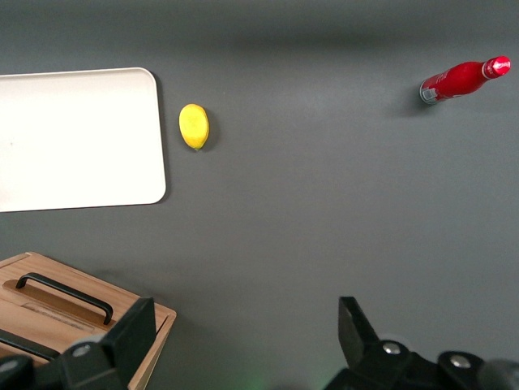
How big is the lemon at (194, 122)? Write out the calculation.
Actual span: about 8.4 cm
Edges: (194, 104), (194, 149)
Span in the image = 149 - 104 = 45 px
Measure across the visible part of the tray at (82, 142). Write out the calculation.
Actual span: about 26.8 cm
Edges: (75, 71), (83, 206)
Span in the image = sqrt((83 - 75)^2 + (206 - 71)^2) = 135 px
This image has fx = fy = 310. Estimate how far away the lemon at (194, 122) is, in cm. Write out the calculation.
Distance = focal length * actual span / span in the image = 310 * 8.4 / 45 = 57.9 cm
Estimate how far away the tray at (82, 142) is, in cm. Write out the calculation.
Distance = focal length * actual span / span in the image = 310 * 26.8 / 135 = 61.5 cm
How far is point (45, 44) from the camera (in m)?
0.602
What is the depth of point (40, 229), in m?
0.649
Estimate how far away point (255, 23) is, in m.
0.605
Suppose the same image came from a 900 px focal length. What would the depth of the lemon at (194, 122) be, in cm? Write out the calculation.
Distance = focal length * actual span / span in the image = 900 * 8.4 / 45 = 168.0 cm
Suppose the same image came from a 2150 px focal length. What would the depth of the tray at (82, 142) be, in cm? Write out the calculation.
Distance = focal length * actual span / span in the image = 2150 * 26.8 / 135 = 426.8 cm
